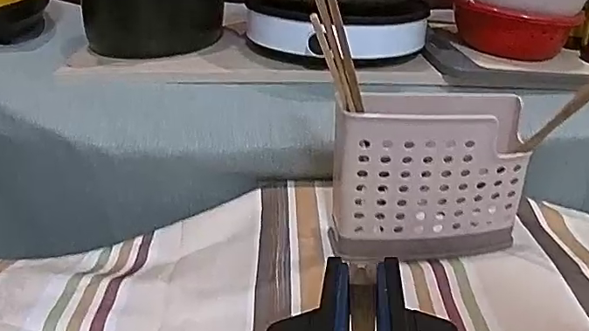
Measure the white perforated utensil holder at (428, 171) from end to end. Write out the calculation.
Actual size ≈ 16.1 cm
Opposite edges: (428, 258), (433, 92)
Size in the image = √((433 - 428)² + (258 - 92)²) = 166 px
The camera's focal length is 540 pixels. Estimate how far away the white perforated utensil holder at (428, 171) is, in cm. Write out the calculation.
Depth = focal length × actual size / size in the image = 540 × 16.1 / 166 = 52.4 cm
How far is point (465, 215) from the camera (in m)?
0.509
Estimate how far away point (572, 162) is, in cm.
66.6
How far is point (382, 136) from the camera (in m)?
0.461
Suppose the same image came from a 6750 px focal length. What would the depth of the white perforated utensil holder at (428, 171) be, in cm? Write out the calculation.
Depth = focal length × actual size / size in the image = 6750 × 16.1 / 166 = 654.7 cm
